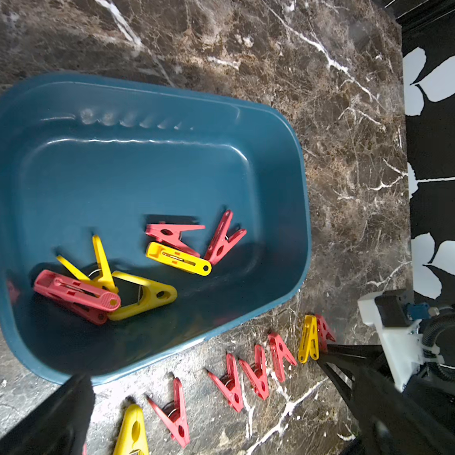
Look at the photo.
To aim at the red peg at (175, 416), must I shift up or down in what my camera sees? Tell me briefly.
Answer:
In the picture, down.
What's the range from the camera to the red peg at (175, 416)? A rough figure will do. Answer in a sentence.
Answer:
The camera is 0.24 meters from the red peg at (175, 416).
Looking at this frame, should the TCP go left to align with the red peg at (175, 416)? (yes/no)
Answer:
yes
gap between jaw tips and the red clothespin at (223, 243)? A rough figure will do. Tell me briefly.
Answer:
About 0.18 meters.
